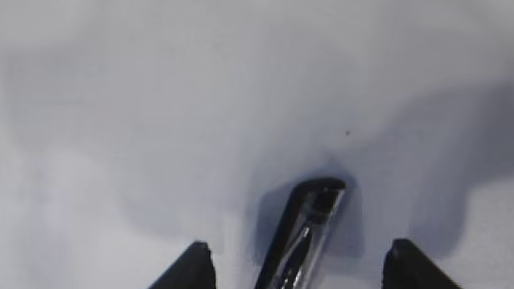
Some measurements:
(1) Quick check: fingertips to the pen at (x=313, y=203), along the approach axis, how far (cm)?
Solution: ~0.8 cm
